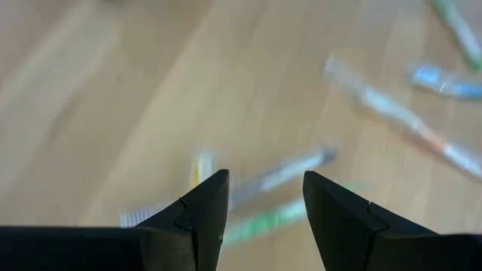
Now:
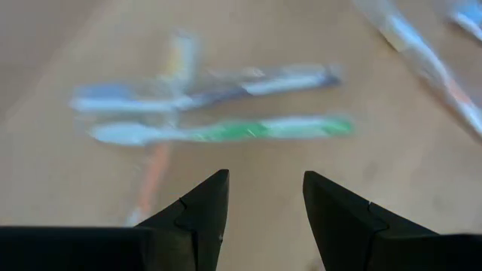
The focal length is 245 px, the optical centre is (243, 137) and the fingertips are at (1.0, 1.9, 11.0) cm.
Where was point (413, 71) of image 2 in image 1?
[395, 131]
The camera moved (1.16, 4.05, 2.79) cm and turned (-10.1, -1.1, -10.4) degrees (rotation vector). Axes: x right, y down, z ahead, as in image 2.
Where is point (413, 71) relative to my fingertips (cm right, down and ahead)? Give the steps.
In image 1: (395, 131)
Lens distortion: small
Without the rotation = (395, 131) rotated by (10.1, 1.1, 10.4) degrees = (406, 116)
Parallax in y = 116 − 71 = 45 px
Pixels from centre = 116 − 137 = -21 px
Depth = (focal length × move down − pixels from centre × move ahead) / parallax = (245 × 4.05 − (-21) × 2.79) / 45 = (992.25 − (-58.59)) / 45 = 1050.84 / 45 = 23.4 cm
Right of the camera ≈ 16.6 cm
Down from the camera ≈ -6.5 cm
From the fingertips = (right, down, depth) − fingertips = (16.6, -6.5, 23.4) − (1.0, 1.9, 11.0) = (15.6, -8.4, 12.4) cm
Between the fingers? no
